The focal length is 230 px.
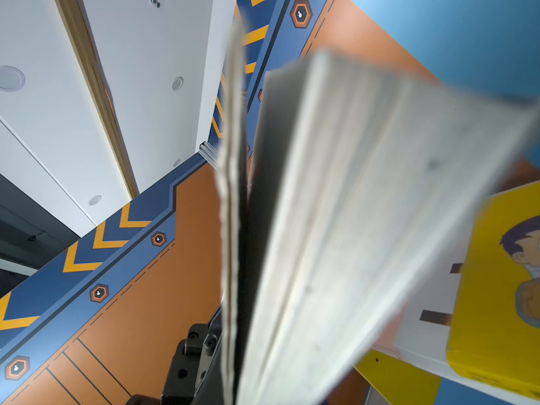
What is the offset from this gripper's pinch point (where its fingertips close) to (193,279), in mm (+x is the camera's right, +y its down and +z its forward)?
(-237, 179, 614)

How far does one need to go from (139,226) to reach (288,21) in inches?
26.08

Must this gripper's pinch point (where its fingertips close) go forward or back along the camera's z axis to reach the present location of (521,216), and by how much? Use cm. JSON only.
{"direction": "forward", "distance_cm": 8.5}

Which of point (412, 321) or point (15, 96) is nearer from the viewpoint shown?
point (412, 321)

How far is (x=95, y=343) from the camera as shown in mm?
572

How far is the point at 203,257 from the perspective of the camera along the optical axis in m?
0.744

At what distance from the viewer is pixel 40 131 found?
4.638 ft

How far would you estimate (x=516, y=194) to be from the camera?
196 mm

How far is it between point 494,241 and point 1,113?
2.017 meters

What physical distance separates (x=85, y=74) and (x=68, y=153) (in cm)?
63.8

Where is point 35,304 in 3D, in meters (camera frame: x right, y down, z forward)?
(-0.594, 0.242, 0.553)

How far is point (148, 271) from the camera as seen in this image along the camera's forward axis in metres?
0.672

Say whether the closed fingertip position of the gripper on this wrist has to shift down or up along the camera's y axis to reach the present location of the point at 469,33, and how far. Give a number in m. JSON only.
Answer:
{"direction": "up", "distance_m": 0.270}

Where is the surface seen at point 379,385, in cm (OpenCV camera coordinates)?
(19.3, 30.2, 41.9)

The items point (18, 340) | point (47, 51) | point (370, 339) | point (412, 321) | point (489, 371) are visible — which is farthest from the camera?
point (47, 51)

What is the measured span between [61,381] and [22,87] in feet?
4.886

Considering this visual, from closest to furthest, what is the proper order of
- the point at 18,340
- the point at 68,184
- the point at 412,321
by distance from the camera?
the point at 412,321
the point at 18,340
the point at 68,184

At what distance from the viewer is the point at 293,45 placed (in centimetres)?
47.2

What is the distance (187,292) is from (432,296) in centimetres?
64.5

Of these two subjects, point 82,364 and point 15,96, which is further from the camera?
point 15,96

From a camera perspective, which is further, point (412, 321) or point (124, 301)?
point (124, 301)

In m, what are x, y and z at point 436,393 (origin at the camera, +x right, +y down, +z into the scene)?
(0.309, 0.331, 0.446)

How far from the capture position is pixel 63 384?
1.728 ft

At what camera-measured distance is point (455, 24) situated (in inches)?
12.90

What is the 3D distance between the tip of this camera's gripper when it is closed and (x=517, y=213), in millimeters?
219

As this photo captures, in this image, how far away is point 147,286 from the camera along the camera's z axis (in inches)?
25.92

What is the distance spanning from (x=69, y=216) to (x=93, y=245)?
7.053ft
